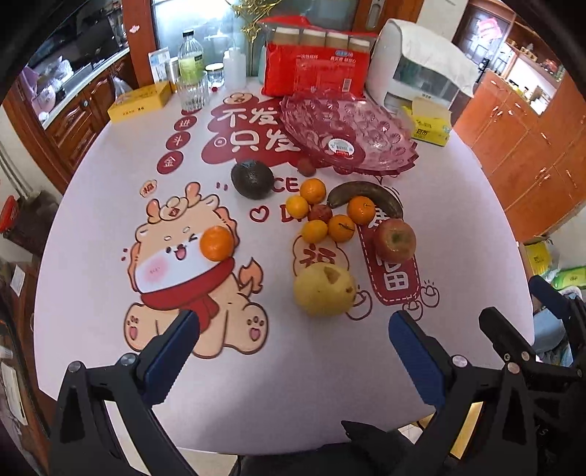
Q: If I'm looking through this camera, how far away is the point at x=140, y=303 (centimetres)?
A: Close to 25.5 cm.
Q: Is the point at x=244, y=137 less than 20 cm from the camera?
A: No.
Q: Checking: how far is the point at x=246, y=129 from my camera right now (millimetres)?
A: It's 418 mm away.
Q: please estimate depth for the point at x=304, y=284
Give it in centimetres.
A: It's about 24.2 cm away.
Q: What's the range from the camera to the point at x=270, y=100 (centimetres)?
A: Close to 48.0 cm.
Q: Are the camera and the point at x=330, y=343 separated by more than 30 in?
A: No.
